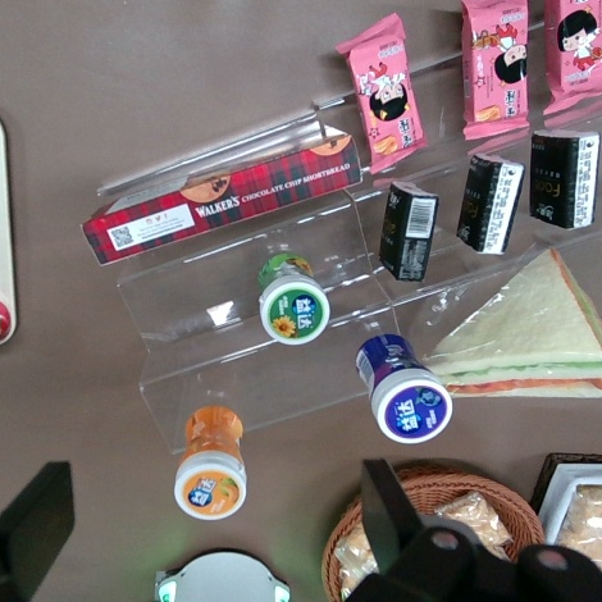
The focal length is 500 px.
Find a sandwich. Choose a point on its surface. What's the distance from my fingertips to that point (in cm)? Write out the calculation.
Where the fingertips would meet: pixel (221, 464), depth ≈ 15.5 cm
Sandwich: pixel (536, 342), depth ≈ 34.8 cm
Ahead = object depth - fingertip depth = 34.8 - 15.5 = 19.3 cm
Right of the fingertips ≈ 21.1 cm
Down from the fingertips ≈ -2.0 cm
Total distance = √(ahead² + right² + down²) = √(19.3² + 21.1² + (-2.0)²) = 28.7 cm
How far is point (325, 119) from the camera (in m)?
0.494
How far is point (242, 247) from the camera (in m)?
0.469
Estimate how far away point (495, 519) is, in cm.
64.9
